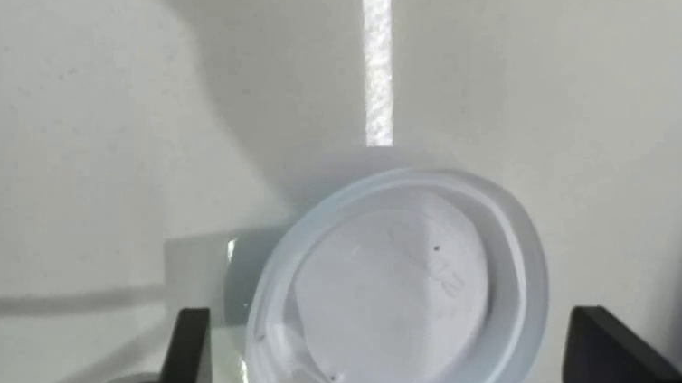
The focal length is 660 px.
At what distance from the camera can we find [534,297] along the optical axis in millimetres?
227

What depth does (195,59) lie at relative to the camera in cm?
17.3

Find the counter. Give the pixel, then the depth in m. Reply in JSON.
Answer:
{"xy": [48, 141], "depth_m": 0.166}

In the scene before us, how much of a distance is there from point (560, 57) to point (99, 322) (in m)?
0.156

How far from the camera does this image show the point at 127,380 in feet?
0.620

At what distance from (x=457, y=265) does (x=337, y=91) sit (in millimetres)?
69

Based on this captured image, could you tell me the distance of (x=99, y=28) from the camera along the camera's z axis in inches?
6.45

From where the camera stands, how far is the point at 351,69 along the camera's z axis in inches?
7.39

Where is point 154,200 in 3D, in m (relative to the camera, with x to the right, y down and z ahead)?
(-0.051, 0.002, 0.179)

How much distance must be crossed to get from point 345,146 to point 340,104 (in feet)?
0.040

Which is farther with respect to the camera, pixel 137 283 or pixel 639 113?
pixel 639 113

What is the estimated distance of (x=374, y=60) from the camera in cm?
18.9

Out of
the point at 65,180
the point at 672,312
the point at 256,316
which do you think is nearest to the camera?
the point at 65,180

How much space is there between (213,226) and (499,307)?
0.330ft

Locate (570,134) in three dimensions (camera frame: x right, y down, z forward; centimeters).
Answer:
(7.0, -1.7, 21.6)

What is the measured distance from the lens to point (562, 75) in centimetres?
21.0

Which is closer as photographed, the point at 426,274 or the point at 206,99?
the point at 206,99

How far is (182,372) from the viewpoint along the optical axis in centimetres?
12.3
